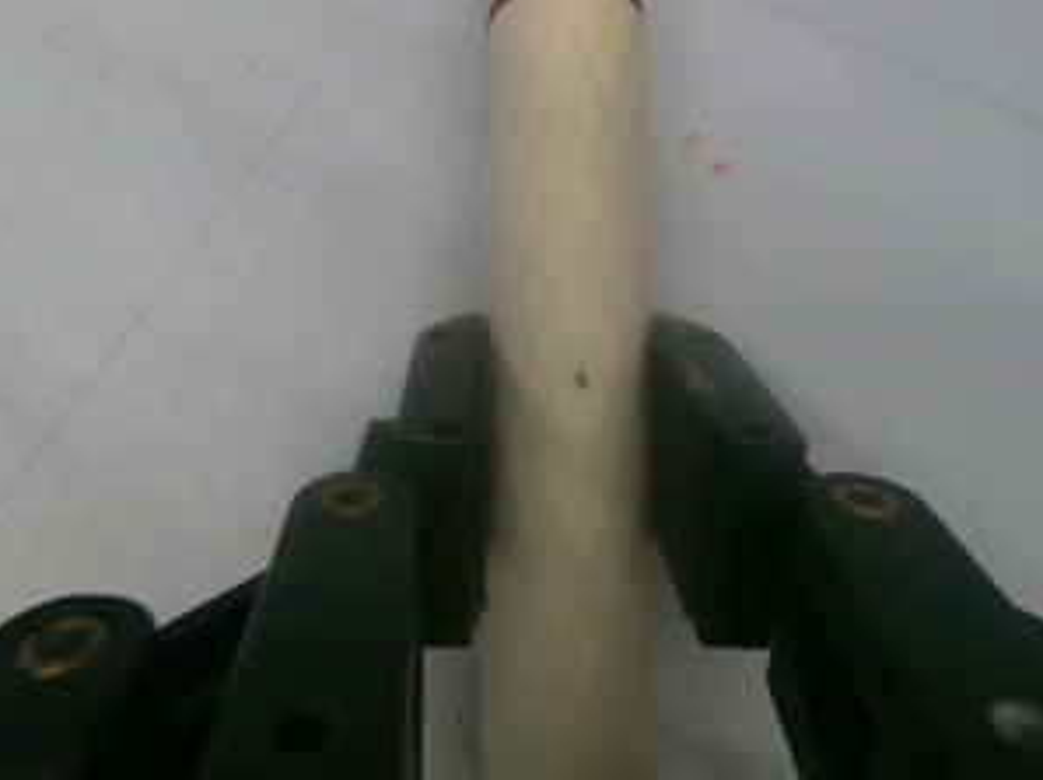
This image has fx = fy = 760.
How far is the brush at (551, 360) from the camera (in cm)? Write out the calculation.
True span ≈ 1.8 cm
Edge pixels: (495, 360), (642, 360)
Apparent span = 642 - 495 = 147 px
Depth = focal length × true span / apparent span = 760 × 1.8 / 147 = 9.3 cm
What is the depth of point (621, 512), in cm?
8.6
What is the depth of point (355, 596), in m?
0.059
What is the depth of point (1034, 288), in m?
0.122
